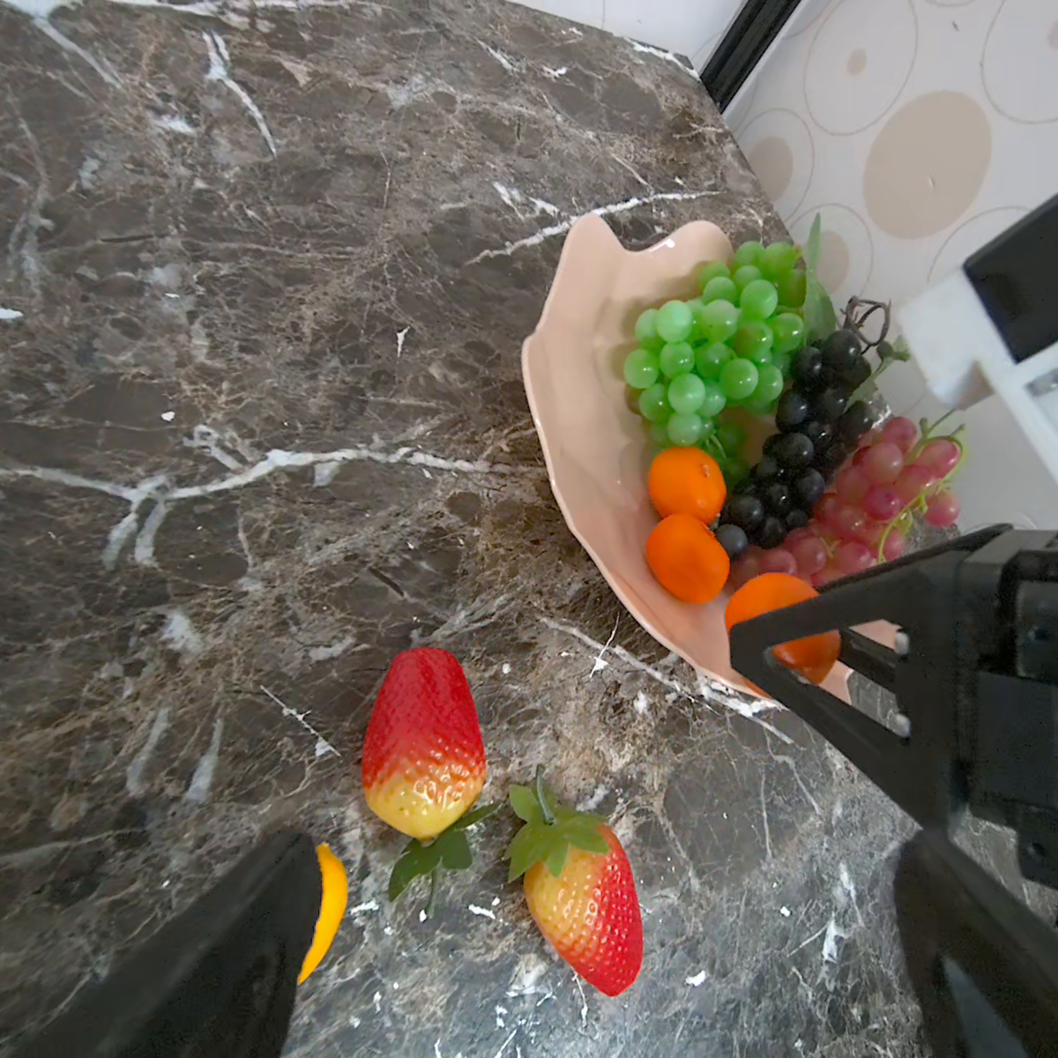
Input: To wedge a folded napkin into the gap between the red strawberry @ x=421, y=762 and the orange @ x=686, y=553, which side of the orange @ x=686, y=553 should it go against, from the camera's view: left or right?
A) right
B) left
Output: B
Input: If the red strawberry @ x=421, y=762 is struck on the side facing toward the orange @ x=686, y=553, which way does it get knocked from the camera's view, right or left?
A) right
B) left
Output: B
